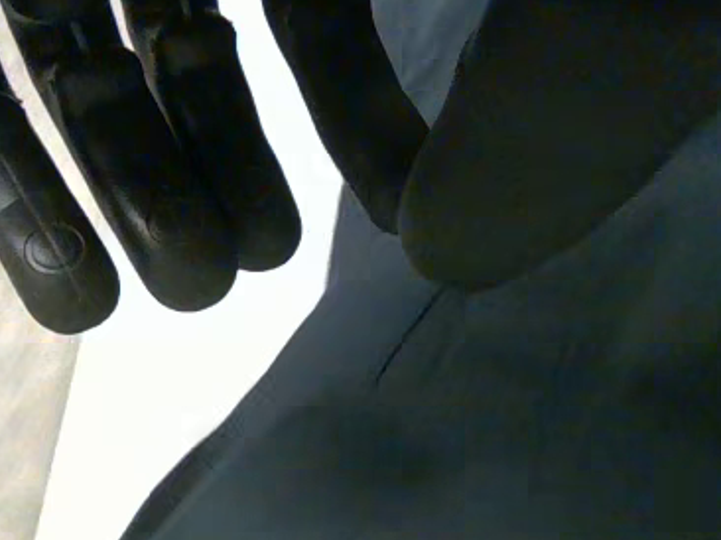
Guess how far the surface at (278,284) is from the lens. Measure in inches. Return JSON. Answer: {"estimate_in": 11.9}
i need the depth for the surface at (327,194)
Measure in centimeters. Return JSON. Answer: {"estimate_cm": 28.7}
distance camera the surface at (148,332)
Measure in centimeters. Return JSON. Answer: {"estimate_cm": 43.1}
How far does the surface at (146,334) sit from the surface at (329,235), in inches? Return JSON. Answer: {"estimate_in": 7.9}
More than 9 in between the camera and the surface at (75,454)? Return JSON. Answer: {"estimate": true}
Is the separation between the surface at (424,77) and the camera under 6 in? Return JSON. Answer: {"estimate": false}
